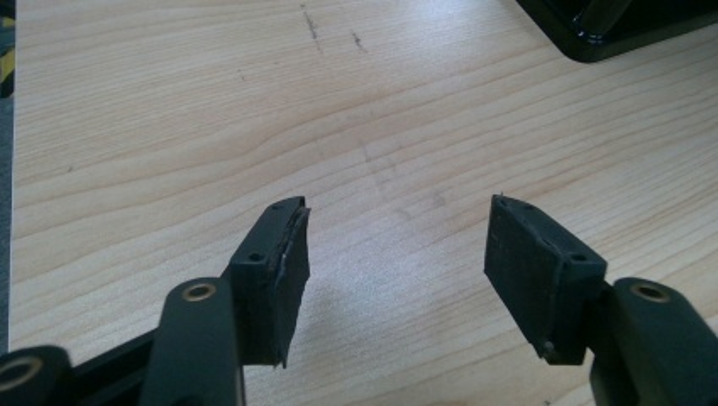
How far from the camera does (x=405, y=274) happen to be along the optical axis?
0.141 meters

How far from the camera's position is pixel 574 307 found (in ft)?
0.233

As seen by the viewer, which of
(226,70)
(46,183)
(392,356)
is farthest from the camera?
(226,70)

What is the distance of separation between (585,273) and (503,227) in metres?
0.026

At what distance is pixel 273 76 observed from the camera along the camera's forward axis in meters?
0.185

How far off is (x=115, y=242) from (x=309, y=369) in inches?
3.61

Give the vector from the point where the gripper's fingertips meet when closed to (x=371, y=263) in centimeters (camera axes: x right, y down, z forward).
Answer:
(-0.5, 1.6, 2.9)

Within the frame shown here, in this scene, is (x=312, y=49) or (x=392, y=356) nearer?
(x=392, y=356)

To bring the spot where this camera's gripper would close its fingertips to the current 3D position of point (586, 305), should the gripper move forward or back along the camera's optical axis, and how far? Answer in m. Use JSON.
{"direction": "back", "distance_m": 0.043}

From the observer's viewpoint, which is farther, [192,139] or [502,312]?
[192,139]

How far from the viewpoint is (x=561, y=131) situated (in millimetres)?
172

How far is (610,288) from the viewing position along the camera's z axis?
6.7cm

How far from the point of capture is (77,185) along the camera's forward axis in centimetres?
15.6

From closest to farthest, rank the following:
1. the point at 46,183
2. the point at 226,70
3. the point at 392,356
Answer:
1. the point at 392,356
2. the point at 46,183
3. the point at 226,70

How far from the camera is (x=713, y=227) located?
15.1 cm

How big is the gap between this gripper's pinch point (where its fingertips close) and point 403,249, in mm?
35

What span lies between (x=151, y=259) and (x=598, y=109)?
212 mm

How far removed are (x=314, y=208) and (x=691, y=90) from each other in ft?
0.649

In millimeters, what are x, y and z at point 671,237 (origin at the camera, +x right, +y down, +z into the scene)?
(128, 14, 149)

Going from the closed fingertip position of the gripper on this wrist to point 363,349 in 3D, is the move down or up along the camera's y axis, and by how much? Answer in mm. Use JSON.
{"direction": "down", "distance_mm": 44}

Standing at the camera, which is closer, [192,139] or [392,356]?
[392,356]

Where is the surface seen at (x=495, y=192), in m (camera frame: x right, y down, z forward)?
(0.058, -0.005, 0.157)

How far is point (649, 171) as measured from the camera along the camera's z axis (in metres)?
0.163

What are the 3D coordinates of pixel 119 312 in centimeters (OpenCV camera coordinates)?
(-8.8, 4.0, 13.3)

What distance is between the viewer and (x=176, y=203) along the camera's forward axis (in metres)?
0.153

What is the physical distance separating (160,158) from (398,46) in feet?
0.429
